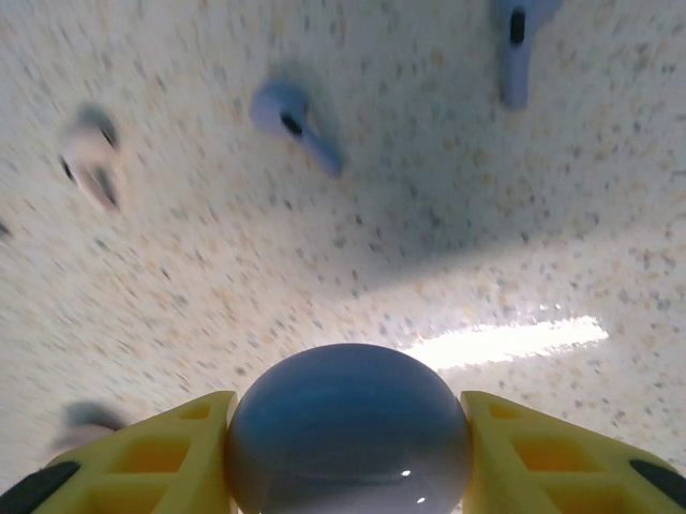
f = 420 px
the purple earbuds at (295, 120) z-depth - 116mm.
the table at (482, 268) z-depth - 130mm.
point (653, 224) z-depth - 114mm.
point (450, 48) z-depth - 112mm.
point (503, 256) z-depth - 127mm.
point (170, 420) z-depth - 78mm.
